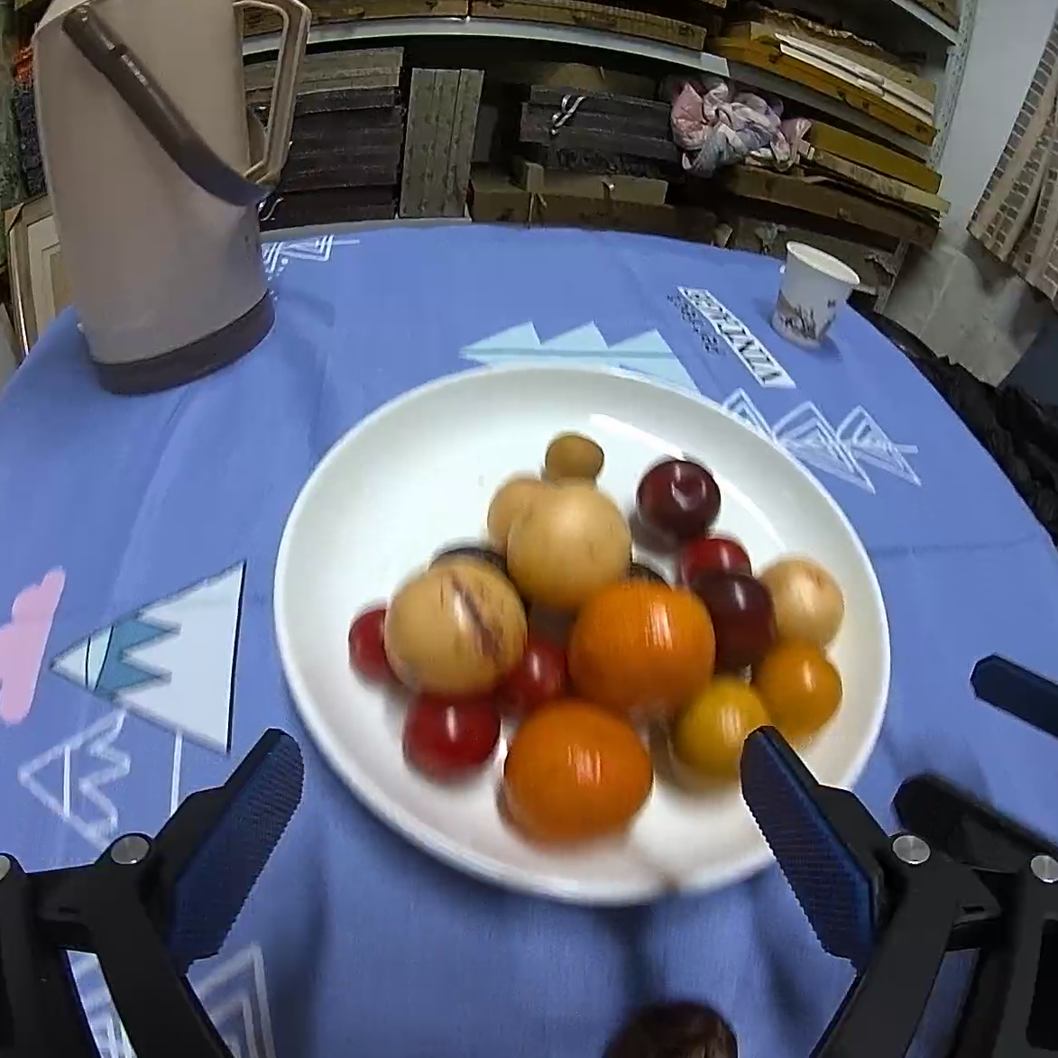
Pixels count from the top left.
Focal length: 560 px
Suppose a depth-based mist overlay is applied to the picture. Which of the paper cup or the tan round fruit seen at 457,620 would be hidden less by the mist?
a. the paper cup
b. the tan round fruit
b.
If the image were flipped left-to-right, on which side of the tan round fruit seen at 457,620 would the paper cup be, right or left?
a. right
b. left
b.
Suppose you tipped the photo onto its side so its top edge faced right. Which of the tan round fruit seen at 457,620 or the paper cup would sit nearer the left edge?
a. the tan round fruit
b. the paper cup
a.
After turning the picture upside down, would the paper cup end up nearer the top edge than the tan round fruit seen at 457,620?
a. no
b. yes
a.
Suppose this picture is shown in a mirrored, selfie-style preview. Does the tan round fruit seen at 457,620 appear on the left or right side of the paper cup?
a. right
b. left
a.
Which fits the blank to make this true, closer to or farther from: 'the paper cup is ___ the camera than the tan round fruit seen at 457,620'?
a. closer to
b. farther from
b.
